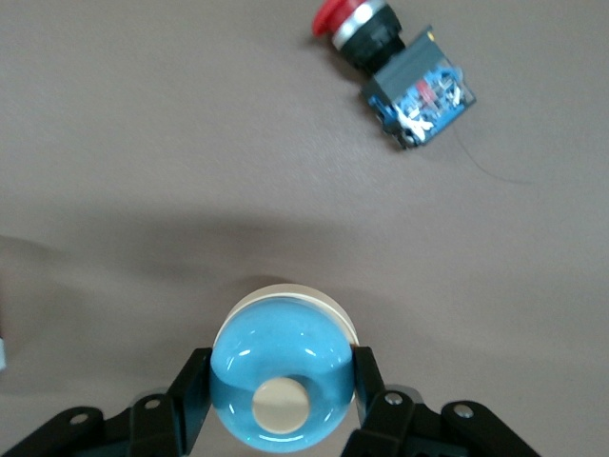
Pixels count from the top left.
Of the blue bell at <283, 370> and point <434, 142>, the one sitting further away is point <434, 142>.
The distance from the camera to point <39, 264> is 191 millimeters.
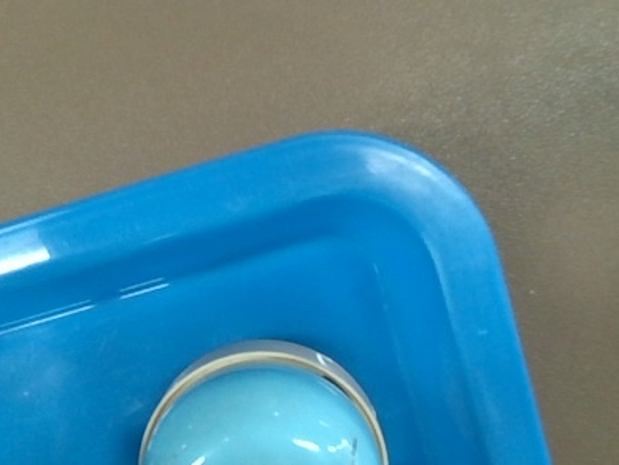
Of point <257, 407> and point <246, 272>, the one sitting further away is point <246, 272>.
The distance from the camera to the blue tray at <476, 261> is 133 millimeters.
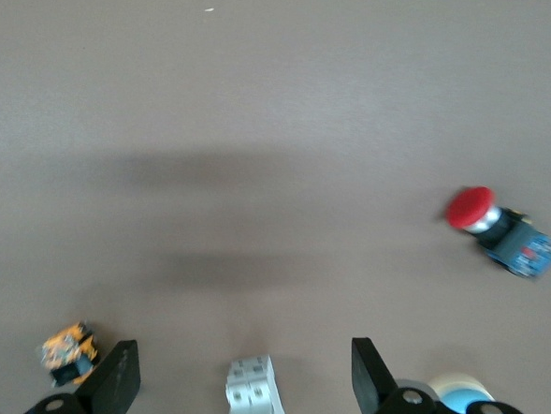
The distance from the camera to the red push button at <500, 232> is 271 millimeters.
